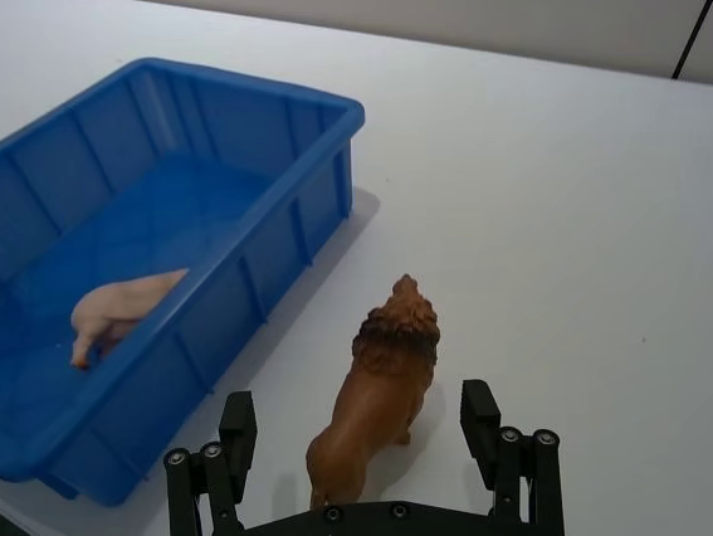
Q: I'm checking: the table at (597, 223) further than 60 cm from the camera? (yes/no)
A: No
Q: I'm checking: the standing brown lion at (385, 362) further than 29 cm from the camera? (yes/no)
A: No
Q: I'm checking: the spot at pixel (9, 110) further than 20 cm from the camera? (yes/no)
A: Yes
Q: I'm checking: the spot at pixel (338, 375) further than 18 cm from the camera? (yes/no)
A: Yes
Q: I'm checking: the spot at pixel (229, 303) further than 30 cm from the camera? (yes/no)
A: No
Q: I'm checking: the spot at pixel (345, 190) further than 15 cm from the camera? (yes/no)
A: Yes
